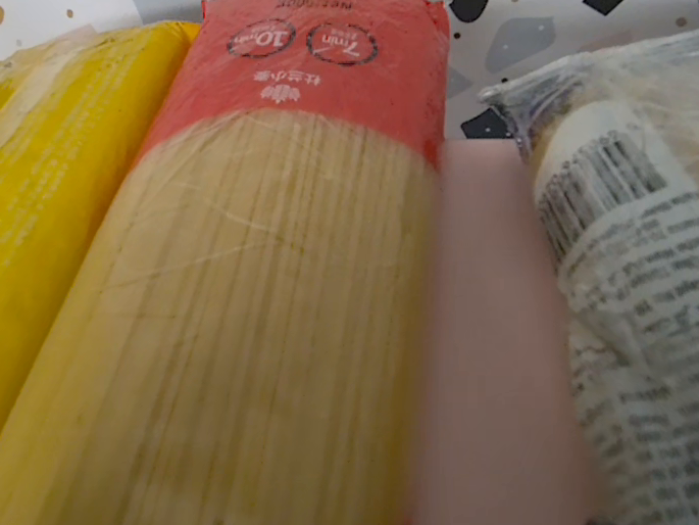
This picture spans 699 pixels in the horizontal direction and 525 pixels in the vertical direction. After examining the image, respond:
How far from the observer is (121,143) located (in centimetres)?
19.0

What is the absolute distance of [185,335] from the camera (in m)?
0.132

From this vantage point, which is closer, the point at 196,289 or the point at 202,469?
the point at 202,469

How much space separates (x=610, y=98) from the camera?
158 mm

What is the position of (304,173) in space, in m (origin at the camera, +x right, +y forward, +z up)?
(-0.011, 0.161, 0.020)

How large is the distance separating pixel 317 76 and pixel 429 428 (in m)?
0.090

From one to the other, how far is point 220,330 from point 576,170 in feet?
0.270

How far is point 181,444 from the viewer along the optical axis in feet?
0.391

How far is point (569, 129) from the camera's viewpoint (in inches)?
6.31

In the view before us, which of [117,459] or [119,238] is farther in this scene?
[119,238]

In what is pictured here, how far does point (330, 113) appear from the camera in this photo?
17.4cm

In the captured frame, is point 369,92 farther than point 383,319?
Yes

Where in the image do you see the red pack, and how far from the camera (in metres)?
(244, 324), 0.133 metres

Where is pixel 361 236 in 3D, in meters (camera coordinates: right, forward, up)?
(0.002, 0.154, 0.006)

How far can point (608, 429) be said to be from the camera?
0.402ft

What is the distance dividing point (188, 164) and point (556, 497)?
10.3 cm

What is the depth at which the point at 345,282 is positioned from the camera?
145 millimetres

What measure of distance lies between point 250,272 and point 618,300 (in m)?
0.069
